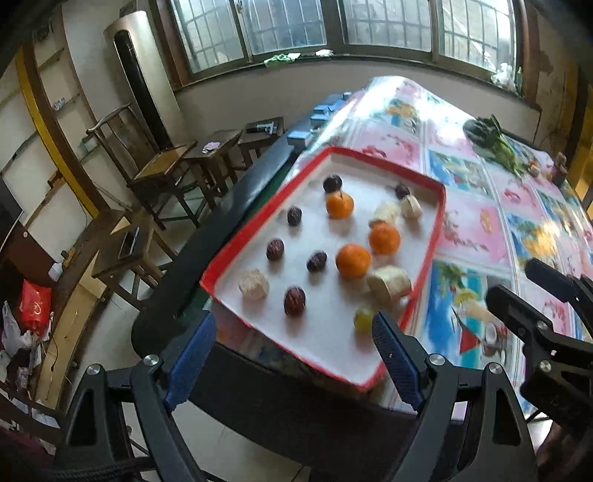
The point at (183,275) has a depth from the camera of twenty-eight centimetres.
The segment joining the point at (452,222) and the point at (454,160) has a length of twenty centimetres.
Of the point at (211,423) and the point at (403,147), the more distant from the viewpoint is the point at (211,423).
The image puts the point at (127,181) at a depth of one hundred eighteen centimetres.
